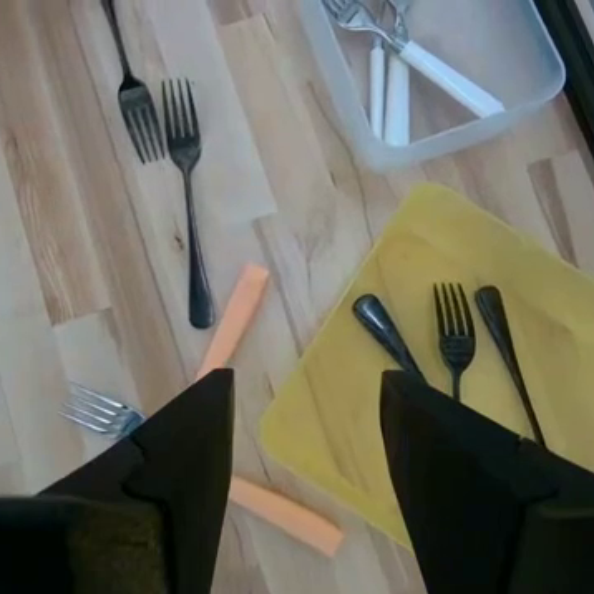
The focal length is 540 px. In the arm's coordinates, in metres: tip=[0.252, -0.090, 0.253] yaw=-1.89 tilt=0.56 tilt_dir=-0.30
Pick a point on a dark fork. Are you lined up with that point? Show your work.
Dark fork: at (178, 102)
Spot straight below the gripper: (279, 404)
Offset right in the picture ≈ -0.072 m
Offset up in the picture ≈ 0.215 m
Picture right, in the arm's axes = (cos(yaw), sin(yaw)) = (cos(-1.89), sin(-1.89)) = (-0.314, -0.949)
Picture up, in the arm's axes = (-sin(yaw), cos(yaw)) = (0.949, -0.314)
Move = offset right × picture right + offset up × picture up = -0.072 × (-0.314, -0.949) + 0.215 × (0.949, -0.314) = (0.227, 0.001) m
Target = tip + move = (0.252, -0.090) + (0.227, 0.001) = (0.479, -0.089) m
Length of the move = √(0.227² + 0.001²) = 0.227 m
Lined up (within 0.02 m)? 0.227 ≥ 0.02, so no
